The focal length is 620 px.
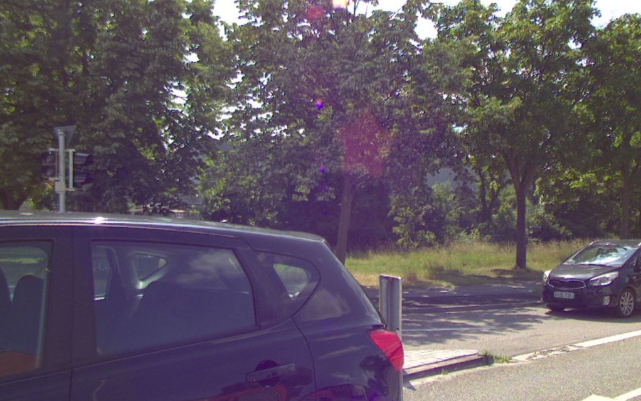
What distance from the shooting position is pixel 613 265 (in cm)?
1280

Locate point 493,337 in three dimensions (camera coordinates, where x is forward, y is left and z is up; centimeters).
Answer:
(952, -267, -204)

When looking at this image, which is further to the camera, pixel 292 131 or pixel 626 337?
pixel 292 131

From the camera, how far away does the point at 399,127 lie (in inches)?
722

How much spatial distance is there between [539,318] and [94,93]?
52.3 feet

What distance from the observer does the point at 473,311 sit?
537 inches

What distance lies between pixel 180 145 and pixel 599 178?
18725mm

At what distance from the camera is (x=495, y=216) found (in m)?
52.4

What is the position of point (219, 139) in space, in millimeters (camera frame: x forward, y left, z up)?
(19342, 3101, 1816)

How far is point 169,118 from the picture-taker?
2183 cm

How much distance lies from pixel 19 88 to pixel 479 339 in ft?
53.9

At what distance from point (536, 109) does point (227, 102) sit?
1069 centimetres

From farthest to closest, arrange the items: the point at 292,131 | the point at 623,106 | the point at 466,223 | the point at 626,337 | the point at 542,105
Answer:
the point at 466,223
the point at 623,106
the point at 542,105
the point at 292,131
the point at 626,337

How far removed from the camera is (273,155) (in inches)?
664

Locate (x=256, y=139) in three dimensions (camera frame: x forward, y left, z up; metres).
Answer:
(17.79, 1.80, 1.65)

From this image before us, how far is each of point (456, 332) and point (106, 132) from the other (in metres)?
12.8

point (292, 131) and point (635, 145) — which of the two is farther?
point (635, 145)

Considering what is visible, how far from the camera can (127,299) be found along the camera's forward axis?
3557 millimetres

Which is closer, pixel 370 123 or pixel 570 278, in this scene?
pixel 570 278

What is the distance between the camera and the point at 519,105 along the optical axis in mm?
22132

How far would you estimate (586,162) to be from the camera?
31.4 meters

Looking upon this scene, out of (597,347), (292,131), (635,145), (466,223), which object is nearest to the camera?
(597,347)

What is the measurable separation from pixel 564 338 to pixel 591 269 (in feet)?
12.9
